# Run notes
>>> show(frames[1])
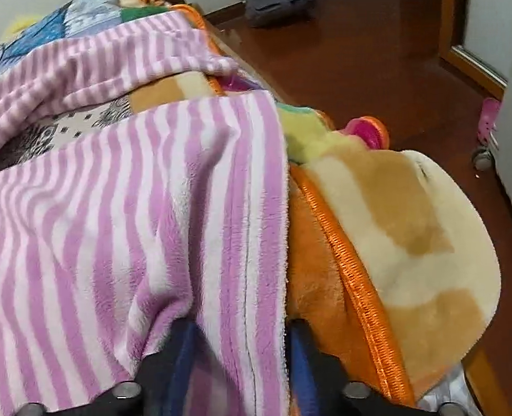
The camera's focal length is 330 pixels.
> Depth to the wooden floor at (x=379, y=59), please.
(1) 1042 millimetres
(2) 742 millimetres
(1) 1042 millimetres
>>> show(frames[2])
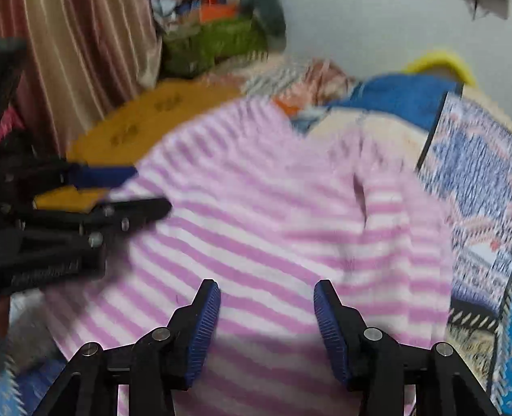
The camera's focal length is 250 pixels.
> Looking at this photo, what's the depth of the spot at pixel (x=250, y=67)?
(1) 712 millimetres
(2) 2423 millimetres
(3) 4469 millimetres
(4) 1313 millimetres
(1) 712 millimetres
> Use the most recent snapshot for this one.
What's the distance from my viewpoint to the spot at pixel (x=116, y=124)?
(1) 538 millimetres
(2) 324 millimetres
(1) 538 millimetres
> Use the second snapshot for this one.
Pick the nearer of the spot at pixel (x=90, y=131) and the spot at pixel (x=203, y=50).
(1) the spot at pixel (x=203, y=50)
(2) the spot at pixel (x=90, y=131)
(2) the spot at pixel (x=90, y=131)
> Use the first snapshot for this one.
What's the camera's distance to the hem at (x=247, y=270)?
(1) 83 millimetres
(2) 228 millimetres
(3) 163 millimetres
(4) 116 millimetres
(4) 116 millimetres
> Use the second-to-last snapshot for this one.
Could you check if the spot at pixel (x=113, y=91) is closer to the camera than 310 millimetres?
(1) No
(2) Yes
(2) Yes
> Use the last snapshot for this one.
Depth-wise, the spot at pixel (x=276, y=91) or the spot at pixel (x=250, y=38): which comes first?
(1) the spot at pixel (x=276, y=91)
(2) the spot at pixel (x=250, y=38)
(1) the spot at pixel (x=276, y=91)
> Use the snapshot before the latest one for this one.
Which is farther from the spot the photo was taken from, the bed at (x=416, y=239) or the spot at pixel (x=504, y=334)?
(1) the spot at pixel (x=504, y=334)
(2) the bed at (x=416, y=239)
(1) the spot at pixel (x=504, y=334)
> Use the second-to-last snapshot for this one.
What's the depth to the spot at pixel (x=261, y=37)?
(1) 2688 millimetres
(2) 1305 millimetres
(2) 1305 millimetres
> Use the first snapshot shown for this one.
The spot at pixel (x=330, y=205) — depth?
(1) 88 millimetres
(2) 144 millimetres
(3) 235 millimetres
(2) 144 millimetres
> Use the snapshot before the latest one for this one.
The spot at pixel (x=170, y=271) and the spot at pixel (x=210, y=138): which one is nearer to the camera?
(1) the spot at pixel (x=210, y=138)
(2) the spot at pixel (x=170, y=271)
(2) the spot at pixel (x=170, y=271)
